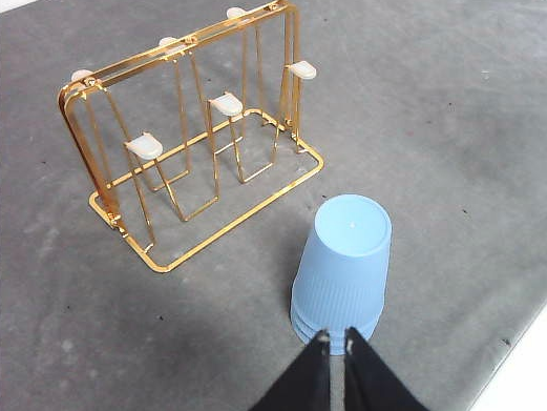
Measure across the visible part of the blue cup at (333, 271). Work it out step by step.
Physical size ≈ 7.2 cm
Edges: (301, 261), (384, 287)
Apparent size = √((384 − 301)² + (287 − 261)²) = 87 px
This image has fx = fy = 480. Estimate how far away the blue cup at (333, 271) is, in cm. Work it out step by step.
Depth = focal length × physical size / apparent size = 480 × 7.2 / 87 = 39.7 cm
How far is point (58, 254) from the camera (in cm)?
46.8
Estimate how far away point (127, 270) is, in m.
0.47
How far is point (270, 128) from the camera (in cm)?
60.2
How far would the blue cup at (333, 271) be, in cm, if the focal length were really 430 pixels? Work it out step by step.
Depth = focal length × physical size / apparent size = 430 × 7.2 / 87 = 35.6 cm
